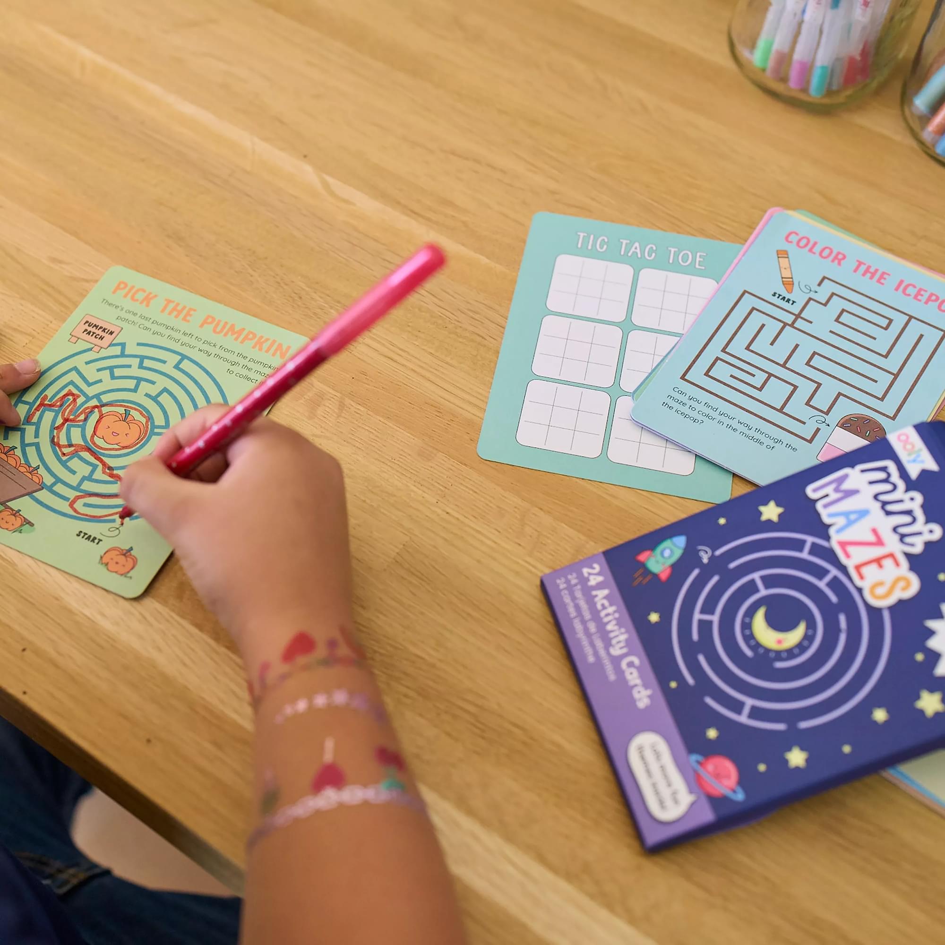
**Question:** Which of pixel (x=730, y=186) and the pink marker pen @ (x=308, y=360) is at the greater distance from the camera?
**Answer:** Pixel (x=730, y=186) is the more distant one.

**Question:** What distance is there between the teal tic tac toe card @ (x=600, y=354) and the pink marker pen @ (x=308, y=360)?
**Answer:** Around 0.147 m, point to point.

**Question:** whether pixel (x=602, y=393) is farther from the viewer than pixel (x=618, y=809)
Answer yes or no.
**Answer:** yes

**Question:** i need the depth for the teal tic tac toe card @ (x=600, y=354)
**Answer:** Roughly 0.544 m.

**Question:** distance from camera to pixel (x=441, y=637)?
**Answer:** Close to 0.482 m.

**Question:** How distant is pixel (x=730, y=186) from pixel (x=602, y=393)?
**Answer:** 0.129 m

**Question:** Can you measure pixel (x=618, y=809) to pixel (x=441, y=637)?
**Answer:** Close to 0.089 m.

